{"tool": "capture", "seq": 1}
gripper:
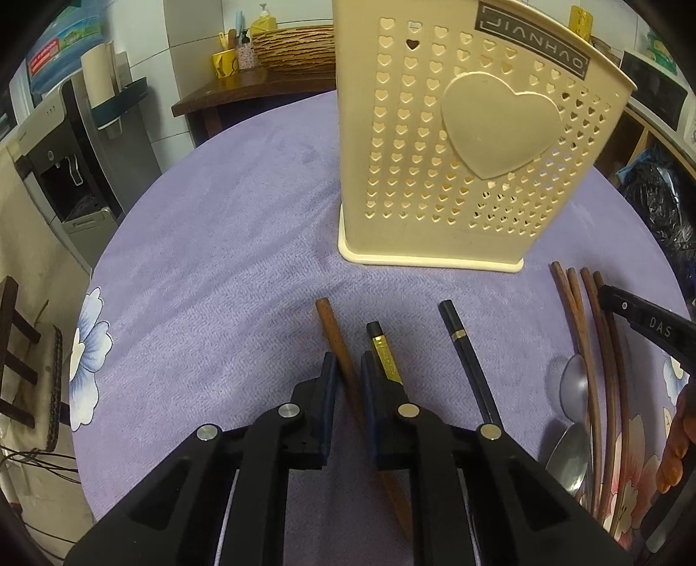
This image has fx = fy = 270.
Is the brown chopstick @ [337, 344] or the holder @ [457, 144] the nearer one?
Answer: The holder, it seems.
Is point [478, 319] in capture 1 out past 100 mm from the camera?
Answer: Yes
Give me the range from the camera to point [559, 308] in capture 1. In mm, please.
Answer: Roughly 146 mm from the viewpoint.
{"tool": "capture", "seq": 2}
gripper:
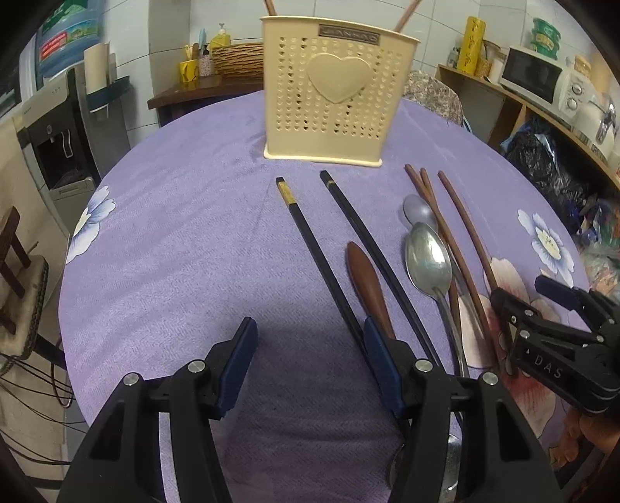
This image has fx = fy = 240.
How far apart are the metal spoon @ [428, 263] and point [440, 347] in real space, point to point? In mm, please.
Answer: It's about 56 mm.
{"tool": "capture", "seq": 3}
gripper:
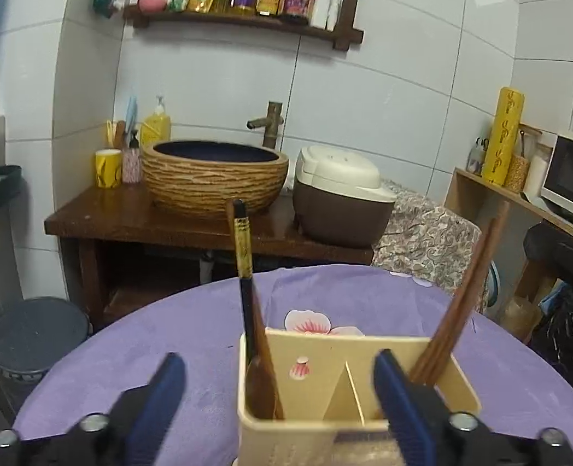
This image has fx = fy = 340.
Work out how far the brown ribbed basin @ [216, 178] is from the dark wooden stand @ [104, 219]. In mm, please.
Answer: About 280 mm, straight-line.
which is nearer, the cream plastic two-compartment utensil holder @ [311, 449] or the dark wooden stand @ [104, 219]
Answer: It's the cream plastic two-compartment utensil holder.
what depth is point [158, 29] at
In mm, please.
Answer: Estimated at 900 mm.
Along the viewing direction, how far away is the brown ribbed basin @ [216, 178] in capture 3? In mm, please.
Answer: Approximately 694 mm.
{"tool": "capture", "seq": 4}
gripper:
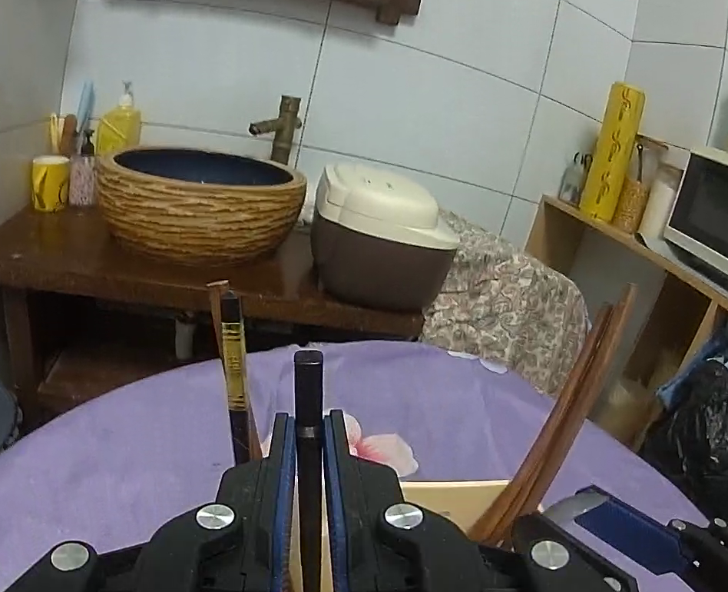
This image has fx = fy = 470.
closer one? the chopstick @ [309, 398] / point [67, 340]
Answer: The closer one is the chopstick @ [309, 398].
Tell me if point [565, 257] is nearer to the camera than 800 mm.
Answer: No
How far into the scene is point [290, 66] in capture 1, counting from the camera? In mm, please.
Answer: I'd say 482 mm.
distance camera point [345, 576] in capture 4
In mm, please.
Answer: It's roughly 70 mm from the lens.
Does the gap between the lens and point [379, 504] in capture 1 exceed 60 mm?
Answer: Yes
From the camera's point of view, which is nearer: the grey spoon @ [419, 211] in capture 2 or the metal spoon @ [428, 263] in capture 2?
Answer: The metal spoon is the nearer one.
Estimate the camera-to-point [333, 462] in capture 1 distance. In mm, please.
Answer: I'd say 102 mm.
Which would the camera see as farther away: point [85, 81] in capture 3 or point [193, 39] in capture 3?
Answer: Point [193, 39] in capture 3 is more distant.
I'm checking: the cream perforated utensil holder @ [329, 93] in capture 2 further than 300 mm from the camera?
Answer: No
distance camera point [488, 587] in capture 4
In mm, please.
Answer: That's 69 mm.
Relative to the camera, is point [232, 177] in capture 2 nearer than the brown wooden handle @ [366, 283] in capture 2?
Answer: No
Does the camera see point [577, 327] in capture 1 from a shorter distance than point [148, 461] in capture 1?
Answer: No
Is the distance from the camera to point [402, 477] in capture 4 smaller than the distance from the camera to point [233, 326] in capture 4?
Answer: No
